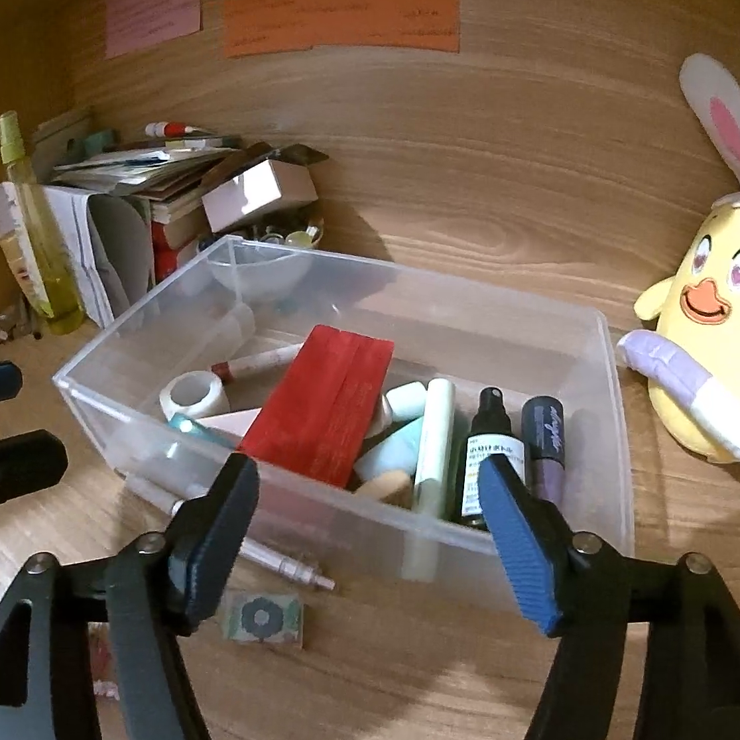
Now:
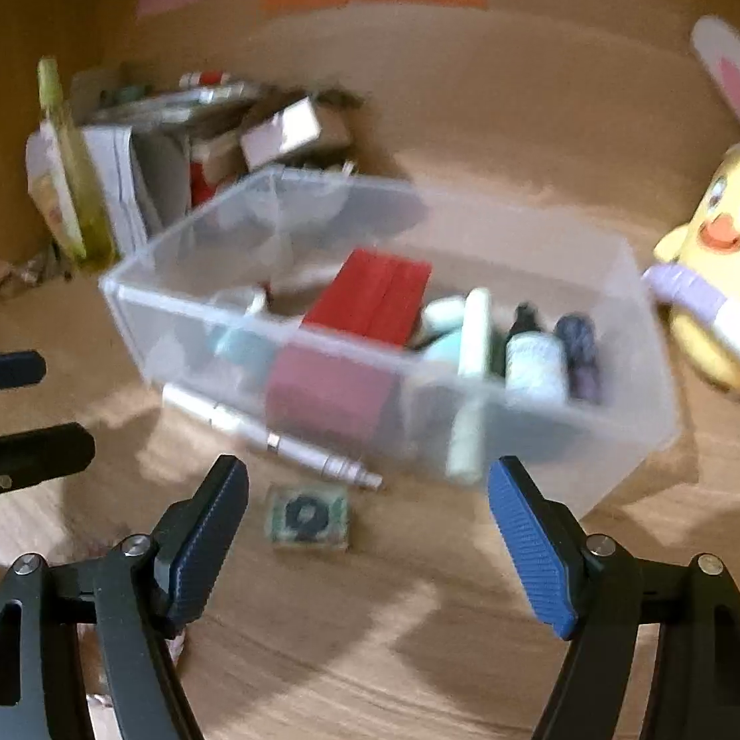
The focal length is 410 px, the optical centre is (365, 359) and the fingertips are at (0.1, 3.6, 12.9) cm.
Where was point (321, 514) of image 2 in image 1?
[275, 619]
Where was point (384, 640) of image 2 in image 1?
[338, 730]
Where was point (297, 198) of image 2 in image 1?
[258, 268]
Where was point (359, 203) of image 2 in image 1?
[322, 272]
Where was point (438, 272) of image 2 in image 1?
[402, 349]
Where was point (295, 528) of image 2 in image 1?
[251, 630]
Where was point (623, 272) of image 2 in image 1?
[596, 349]
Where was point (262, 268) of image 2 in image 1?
[224, 341]
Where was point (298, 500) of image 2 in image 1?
[254, 603]
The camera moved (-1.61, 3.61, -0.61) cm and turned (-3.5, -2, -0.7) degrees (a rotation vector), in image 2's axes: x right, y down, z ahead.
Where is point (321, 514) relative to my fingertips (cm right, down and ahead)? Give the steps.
Match in image 1: (275, 619)
Lens distortion: too large to triangulate
Depth by eye ≈ 16.0 cm
Right of the camera ≈ -1.8 cm
Down from the camera ≈ 6.4 cm
From the fingertips = (right, down, depth) - fingertips = (-1.8, 6.4, 16.0) - (0.1, 3.6, 12.9) = (-1.9, 2.8, 3.1) cm
Between the fingers? no
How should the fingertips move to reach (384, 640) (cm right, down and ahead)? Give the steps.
Match in image 1: (338, 730)
Lens distortion: too large to triangulate
Depth by eye ≈ 13.1 cm
Right of the camera ≈ 0.7 cm
Down from the camera ≈ 10.8 cm
From the fingertips = (right, down, depth) - fingertips = (0.7, 10.8, 13.1) - (0.1, 3.6, 12.9) = (0.6, 7.2, 0.2) cm
Between the fingers? no
